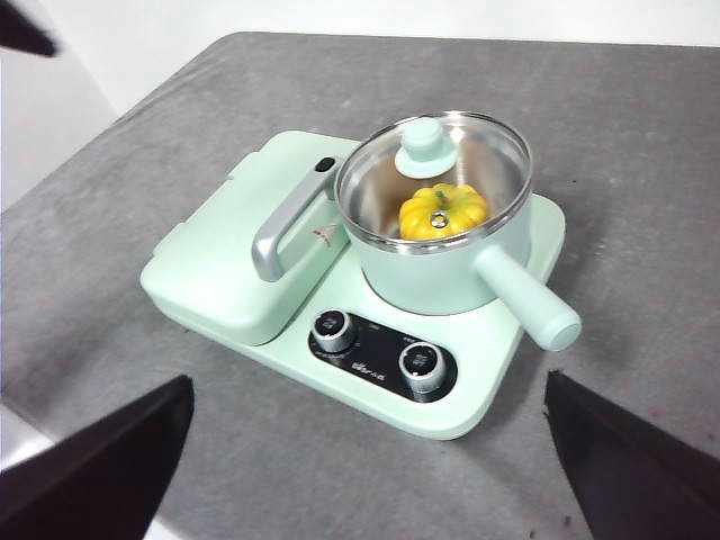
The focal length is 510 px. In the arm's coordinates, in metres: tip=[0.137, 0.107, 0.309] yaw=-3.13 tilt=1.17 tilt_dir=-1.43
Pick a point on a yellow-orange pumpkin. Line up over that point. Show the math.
Yellow-orange pumpkin: pixel (444, 213)
Going straight down, the gripper lands: below the picture
Gap right in the picture ≈ 0.018 m
Gap up in the picture ≈ 0.220 m
Picture right, in the arm's axes = (cos(yaw), sin(yaw)) = (cos(-3.13), sin(-3.13)) = (-1.000, -0.012)
Picture up, in the arm's axes = (-sin(yaw), cos(yaw)) = (0.012, -1.000)
Move = gap right × picture right + gap up × picture up = 0.018 × (-1.000, -0.012) + 0.220 × (0.012, -1.000) = (-0.015, -0.220) m
Target = tip + move = (0.137, 0.107) + (-0.015, -0.220) = (0.122, -0.113) m
Length of the move = √((-0.015)² + (-0.220)²) = 0.221 m
Lined up already (within 0.02 m)? 0.221 ≥ 0.02, so no
